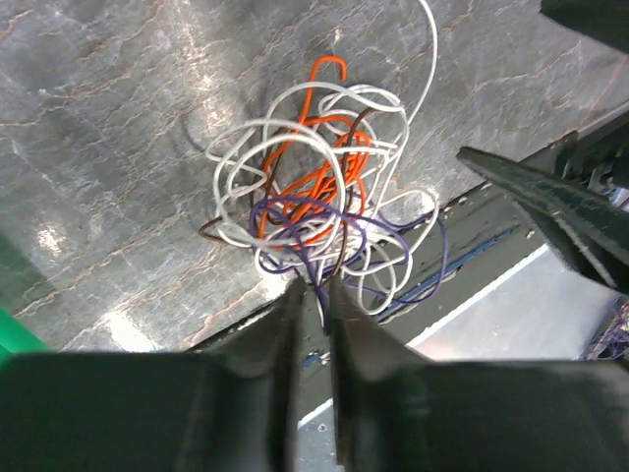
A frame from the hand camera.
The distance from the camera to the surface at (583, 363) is 0.033 m.
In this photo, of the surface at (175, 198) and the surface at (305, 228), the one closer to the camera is the surface at (175, 198).
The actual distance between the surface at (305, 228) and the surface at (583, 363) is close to 0.160 m.
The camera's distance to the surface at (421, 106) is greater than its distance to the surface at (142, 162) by 0.065 m.
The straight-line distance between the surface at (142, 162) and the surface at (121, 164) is 0.008 m.
